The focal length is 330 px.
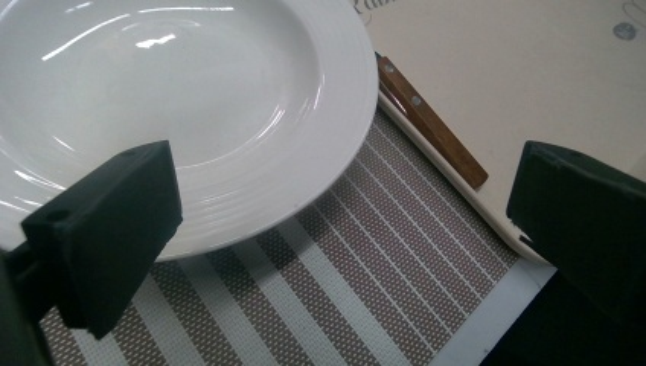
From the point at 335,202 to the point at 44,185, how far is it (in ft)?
0.41

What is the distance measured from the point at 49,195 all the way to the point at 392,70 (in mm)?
183

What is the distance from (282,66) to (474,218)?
0.14 metres

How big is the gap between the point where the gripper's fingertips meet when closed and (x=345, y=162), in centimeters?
3.9

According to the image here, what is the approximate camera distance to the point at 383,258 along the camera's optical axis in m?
0.17

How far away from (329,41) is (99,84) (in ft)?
0.41

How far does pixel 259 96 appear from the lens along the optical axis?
18.8 centimetres

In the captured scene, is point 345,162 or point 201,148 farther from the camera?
point 201,148

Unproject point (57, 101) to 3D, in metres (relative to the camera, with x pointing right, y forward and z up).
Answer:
(-0.134, 0.165, 0.041)

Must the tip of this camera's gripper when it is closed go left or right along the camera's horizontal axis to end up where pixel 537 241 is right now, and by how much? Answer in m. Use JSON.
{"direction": "right", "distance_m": 0.046}

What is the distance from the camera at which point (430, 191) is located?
19.0 centimetres

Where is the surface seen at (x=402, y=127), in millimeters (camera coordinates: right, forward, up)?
(48, 197, 33)

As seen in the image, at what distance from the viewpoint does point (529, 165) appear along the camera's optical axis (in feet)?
0.26

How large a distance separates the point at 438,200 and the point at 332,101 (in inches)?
3.22

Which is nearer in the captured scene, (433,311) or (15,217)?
(15,217)

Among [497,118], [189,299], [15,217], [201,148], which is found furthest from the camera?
[497,118]

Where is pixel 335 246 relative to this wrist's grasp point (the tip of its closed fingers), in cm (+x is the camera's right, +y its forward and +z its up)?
(0.2, 5.7, -3.6)

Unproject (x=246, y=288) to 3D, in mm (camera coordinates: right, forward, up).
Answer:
(-35, 148, -47)

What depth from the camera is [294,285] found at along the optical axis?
15.2 centimetres

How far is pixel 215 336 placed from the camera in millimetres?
137

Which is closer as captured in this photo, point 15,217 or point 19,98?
point 15,217

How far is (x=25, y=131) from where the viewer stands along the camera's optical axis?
0.478 feet

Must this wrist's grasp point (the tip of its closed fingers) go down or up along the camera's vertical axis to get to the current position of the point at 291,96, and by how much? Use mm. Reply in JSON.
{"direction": "up", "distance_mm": 44}

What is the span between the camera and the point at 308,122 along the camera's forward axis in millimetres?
162

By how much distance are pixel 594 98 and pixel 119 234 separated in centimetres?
31.5

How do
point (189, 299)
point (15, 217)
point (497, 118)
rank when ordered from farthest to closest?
point (497, 118), point (189, 299), point (15, 217)

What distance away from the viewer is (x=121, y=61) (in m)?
0.18
